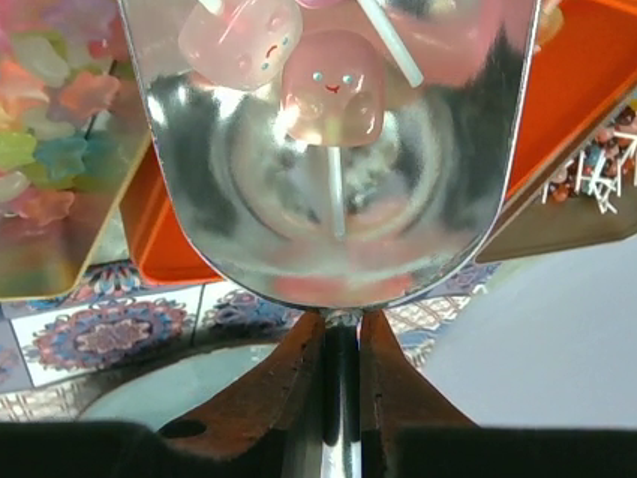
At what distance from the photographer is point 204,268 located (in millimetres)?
280

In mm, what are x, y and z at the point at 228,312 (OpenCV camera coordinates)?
(-68, 56, 459)

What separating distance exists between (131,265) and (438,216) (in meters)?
0.27

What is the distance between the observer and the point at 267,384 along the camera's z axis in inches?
3.67

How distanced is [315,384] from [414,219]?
0.121 ft

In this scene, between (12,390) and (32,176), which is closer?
(32,176)

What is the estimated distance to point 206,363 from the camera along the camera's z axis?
513 mm

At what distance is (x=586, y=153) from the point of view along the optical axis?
16.04 inches

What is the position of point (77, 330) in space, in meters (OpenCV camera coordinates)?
(-0.159, 0.061, 0.402)

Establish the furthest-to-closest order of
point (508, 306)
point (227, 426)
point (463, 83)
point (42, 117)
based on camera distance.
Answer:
1. point (508, 306)
2. point (42, 117)
3. point (463, 83)
4. point (227, 426)

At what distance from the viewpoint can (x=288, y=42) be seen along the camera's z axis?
94 mm

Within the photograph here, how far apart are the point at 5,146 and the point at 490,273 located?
45.9 centimetres

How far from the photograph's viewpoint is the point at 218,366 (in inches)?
20.81

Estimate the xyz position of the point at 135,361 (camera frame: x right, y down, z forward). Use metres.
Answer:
(-0.145, 0.098, 0.480)

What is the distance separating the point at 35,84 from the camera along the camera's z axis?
8.40 inches

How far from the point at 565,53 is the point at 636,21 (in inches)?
1.75

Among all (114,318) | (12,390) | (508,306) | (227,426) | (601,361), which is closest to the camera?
(227,426)

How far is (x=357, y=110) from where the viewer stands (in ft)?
0.33

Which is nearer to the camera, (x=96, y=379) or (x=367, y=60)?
(x=367, y=60)

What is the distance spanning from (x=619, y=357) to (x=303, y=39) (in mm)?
589

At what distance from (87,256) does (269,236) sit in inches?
6.30

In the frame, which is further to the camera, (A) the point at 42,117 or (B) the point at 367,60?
(A) the point at 42,117

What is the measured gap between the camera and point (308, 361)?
102 mm
